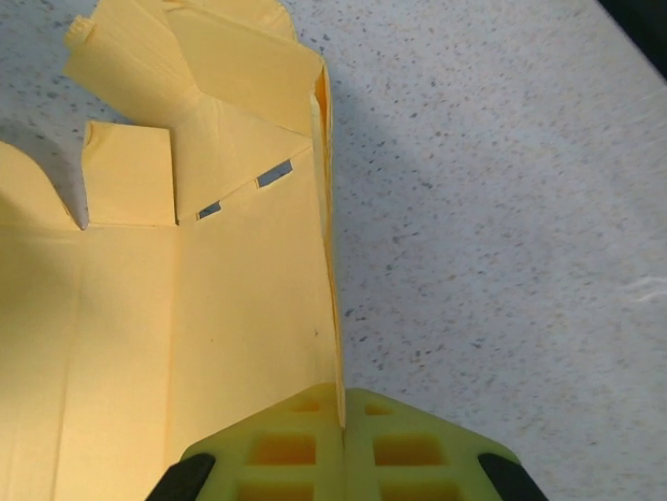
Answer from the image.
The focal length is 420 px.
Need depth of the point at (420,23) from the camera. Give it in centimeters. 28.9
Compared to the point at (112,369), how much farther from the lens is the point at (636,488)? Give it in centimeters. 10.4
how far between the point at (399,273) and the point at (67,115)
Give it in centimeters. 18.3
